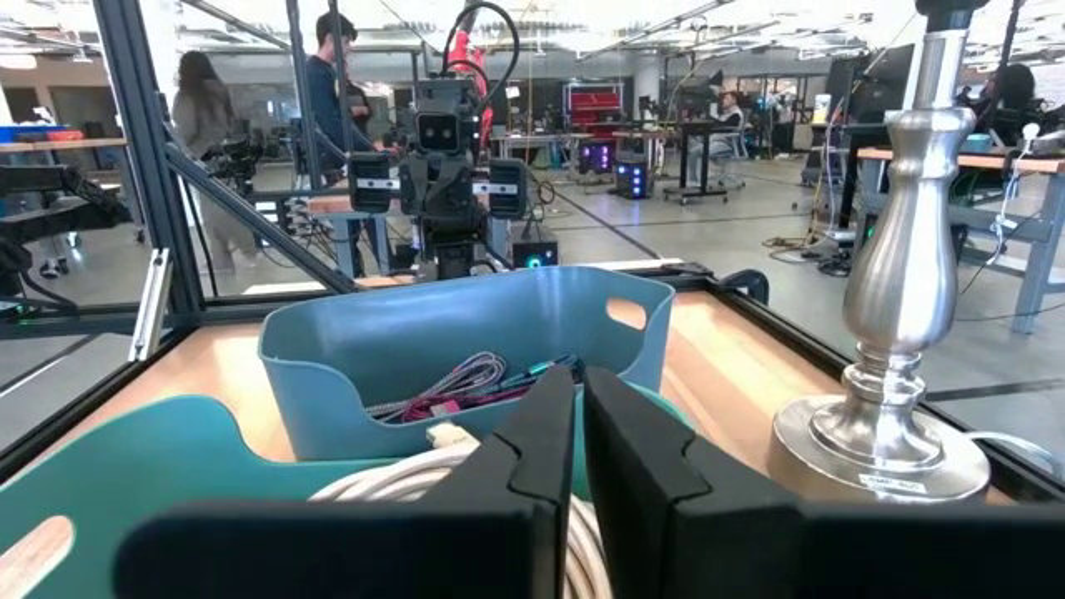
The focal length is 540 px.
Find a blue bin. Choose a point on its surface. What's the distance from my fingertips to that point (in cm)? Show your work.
Where the fingertips would meet: pixel (583, 389), depth ≈ 10.9 cm
Blue bin: pixel (356, 350), depth ≈ 45.3 cm
Forward = object depth − fingertip depth = 45.3 − 10.9 = 34.4 cm
Right of the fingertips ≈ -15.6 cm
Down from the fingertips ≈ 2.6 cm
Distance = √(forward² + right² + down²) = √(34.4² + (-15.6)² + 2.6²) = 37.9 cm
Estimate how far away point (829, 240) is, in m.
3.994
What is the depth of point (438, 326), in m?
0.476
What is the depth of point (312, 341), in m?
0.426
